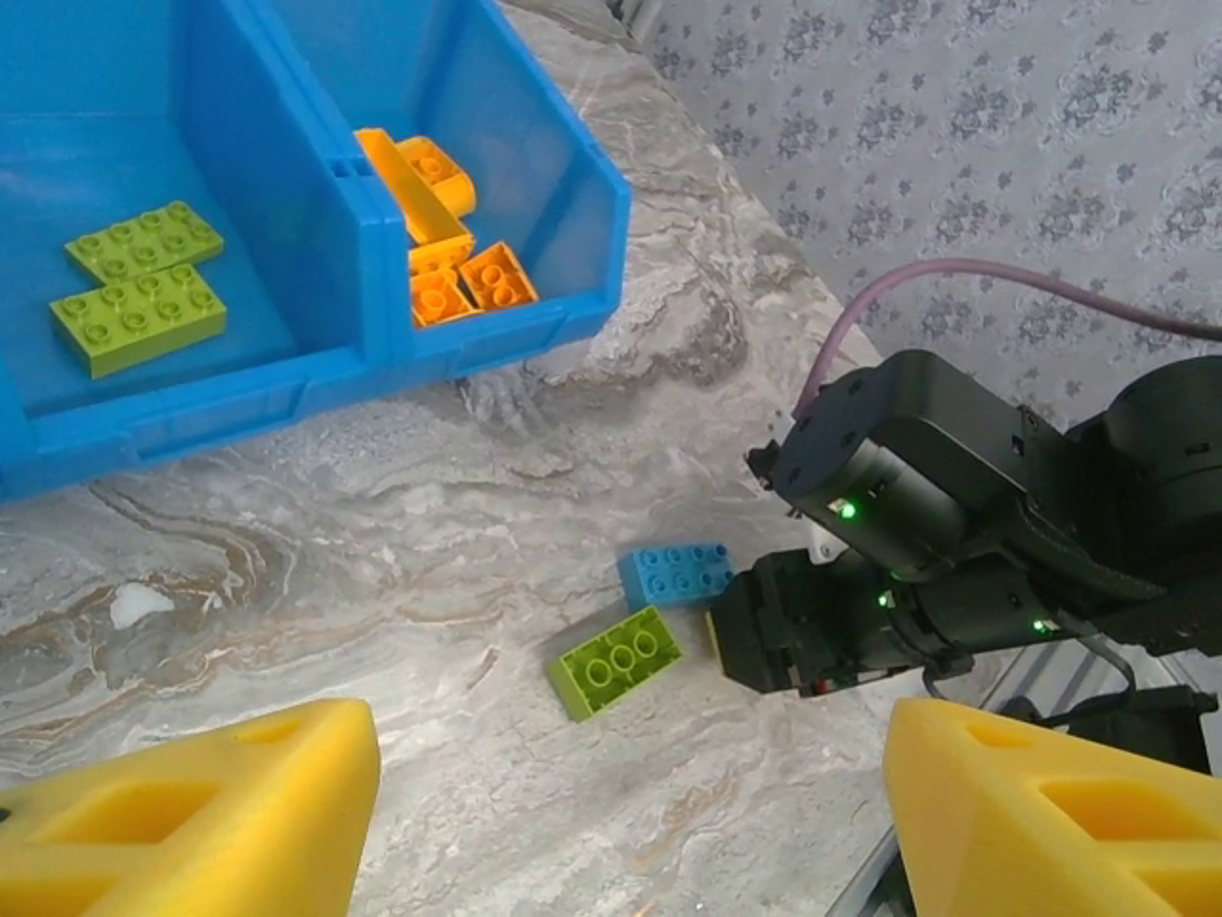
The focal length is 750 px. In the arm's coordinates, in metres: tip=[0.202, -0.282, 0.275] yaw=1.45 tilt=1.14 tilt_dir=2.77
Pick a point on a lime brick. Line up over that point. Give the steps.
Lime brick: pixel (117, 325)
Going straight down, the gripper lands at: (310, 909)
Gap right in the image ≈ -0.140 m
Gap up in the image ≈ 0.218 m
Image right, in the arm's axes = (cos(yaw), sin(yaw)) = (cos(1.45), sin(1.45)) = (0.121, 0.993)
Image up, in the arm's axes = (-sin(yaw), cos(yaw)) = (-0.993, 0.121)
Move = gap right × image right + gap up × image up = -0.140 × (0.121, 0.993) + 0.218 × (-0.993, 0.121) = (-0.233, -0.113) m
New position = tip + move = (0.202, -0.282) + (-0.233, -0.113) = (-0.031, -0.395) m
Length of the move = √((-0.233)² + (-0.113)²) = 0.259 m
Already lined up (within 0.02 m)? 0.259 ≥ 0.02, so no
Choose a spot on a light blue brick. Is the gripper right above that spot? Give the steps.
Light blue brick: pixel (673, 574)
Going straight down, the gripper lands at: (310, 909)
Gap right in the image ≈ 0.150 m
Gap up in the image ≈ 0.167 m
Image right, in the arm's axes = (cos(yaw), sin(yaw)) = (cos(1.45), sin(1.45)) = (0.121, 0.993)
Image up, in the arm's axes = (-sin(yaw), cos(yaw)) = (-0.993, 0.121)
Move = gap right × image right + gap up × image up = 0.150 × (0.121, 0.993) + 0.167 × (-0.993, 0.121) = (-0.148, 0.169) m
New position = tip + move = (0.202, -0.282) + (-0.148, 0.169) = (0.054, -0.113) m
Length of the move = √((-0.148)² + 0.169²) = 0.225 m
Lined up (within 0.02 m)? 0.225 ≥ 0.02, so no
